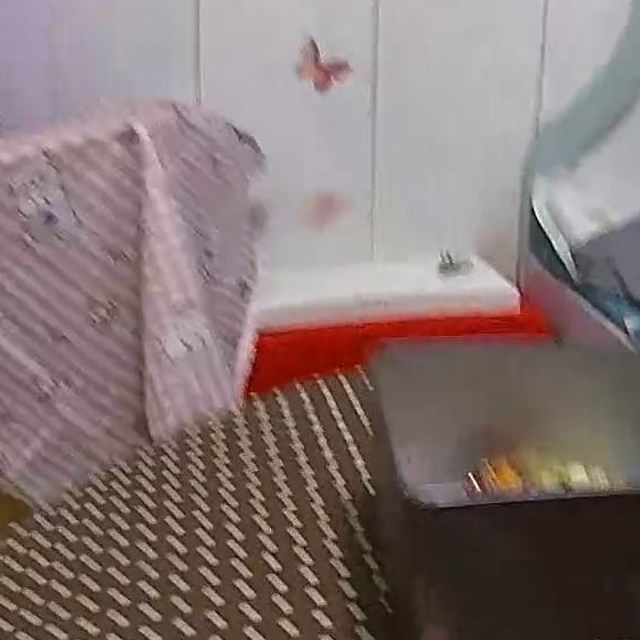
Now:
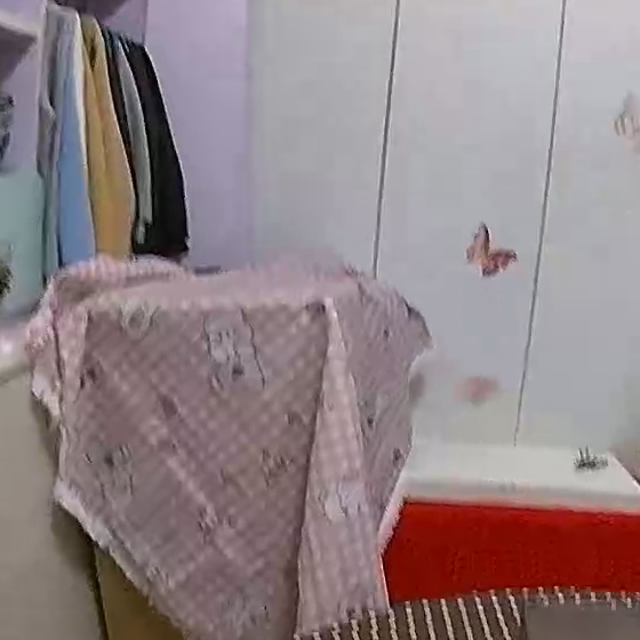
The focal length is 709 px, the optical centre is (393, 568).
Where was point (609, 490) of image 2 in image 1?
[478, 291]
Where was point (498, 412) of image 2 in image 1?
[350, 229]
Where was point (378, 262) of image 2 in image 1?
[201, 93]
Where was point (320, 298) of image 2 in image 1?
[131, 126]
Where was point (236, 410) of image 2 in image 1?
[54, 262]
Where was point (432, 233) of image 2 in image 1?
[256, 55]
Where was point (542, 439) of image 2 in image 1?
[400, 252]
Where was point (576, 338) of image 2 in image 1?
[424, 142]
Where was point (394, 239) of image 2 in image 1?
[216, 67]
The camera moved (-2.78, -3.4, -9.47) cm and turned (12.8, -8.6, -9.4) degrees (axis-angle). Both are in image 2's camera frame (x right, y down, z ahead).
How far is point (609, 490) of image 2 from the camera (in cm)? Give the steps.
In image 1: (478, 291)
Lens distortion: too large to triangulate
Depth by eye ≈ 152.6 cm
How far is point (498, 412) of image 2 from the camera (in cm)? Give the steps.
In image 1: (350, 229)
Lens distortion: too large to triangulate
Depth by eye ≈ 175.5 cm
